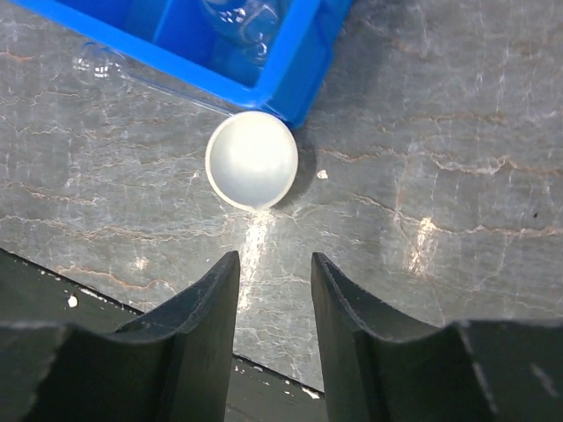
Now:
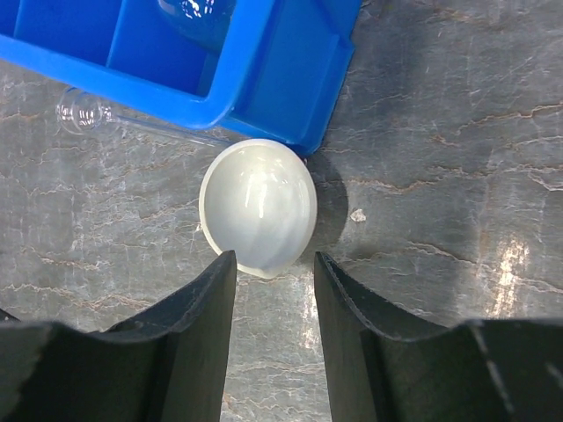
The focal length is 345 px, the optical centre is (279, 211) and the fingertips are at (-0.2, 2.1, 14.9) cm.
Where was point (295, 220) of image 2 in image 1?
[280, 175]
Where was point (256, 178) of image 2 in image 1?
[253, 142]
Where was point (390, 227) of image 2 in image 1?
[343, 184]
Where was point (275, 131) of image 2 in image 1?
[281, 112]
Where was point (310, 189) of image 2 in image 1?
[295, 153]
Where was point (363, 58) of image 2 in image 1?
[337, 63]
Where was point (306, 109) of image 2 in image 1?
[298, 97]
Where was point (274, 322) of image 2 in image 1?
[253, 250]
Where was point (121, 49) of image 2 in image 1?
[166, 31]
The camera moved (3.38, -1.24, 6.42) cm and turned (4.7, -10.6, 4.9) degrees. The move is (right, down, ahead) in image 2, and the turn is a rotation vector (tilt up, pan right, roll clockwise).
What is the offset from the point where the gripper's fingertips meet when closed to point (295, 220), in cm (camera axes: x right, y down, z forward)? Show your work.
Match in image 1: (280, 175)
Lens distortion: small
With the camera's turn undone = (280, 175) rotated by (-4.7, 10.6, -4.9) degrees = (342, 200)
Parallax in x = 342 - 295 = 47 px
Pixels from centre = 342 - 279 = 63 px
Depth = (focal length * move right - pixels from centre * move ahead) / parallax = (345 * 3.38 - 63 * 6.42) / 47 = (1166.1 - 404.46) / 47 = 761.64 / 47 = 16.2 cm
Right of the camera = (x - centre x) * depth / focal length = (295 - 279) * 16.2 / 345 = 0.8 cm
Down from the camera = (y - centre y) * depth / focal length = (220 - 211) * 16.2 / 345 = 0.4 cm
Offset = (right, down, depth) - fingertips = (0.8, 0.4, 16.2) - (-0.2, 2.1, 14.9) = (1.0, -1.7, 1.3) cm
Between the fingers? no
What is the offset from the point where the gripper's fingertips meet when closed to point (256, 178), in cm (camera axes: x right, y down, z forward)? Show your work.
Match in image 1: (253, 142)
Lens distortion: small
With the camera's turn undone = (253, 142) rotated by (-4.7, 10.6, -4.9) degrees = (312, 171)
Parallax in x = 312 - 256 = 56 px
Pixels from centre = 312 - 279 = 33 px
Depth = (focal length * move right - pixels from centre * move ahead) / parallax = (345 * 3.38 - 33 * 6.42) / 56 = (1166.1 - 211.86) / 56 = 954.24 / 56 = 17.0 cm
Right of the camera = (x - centre x) * depth / focal length = (256 - 279) * 17.0 / 345 = -1.1 cm
Down from the camera = (y - centre y) * depth / focal length = (178 - 211) * 17.0 / 345 = -1.6 cm
Offset = (right, down, depth) - fingertips = (-1.1, -1.6, 17.0) - (-0.2, 2.1, 14.9) = (-0.9, -3.7, 2.1) cm
Between the fingers? no
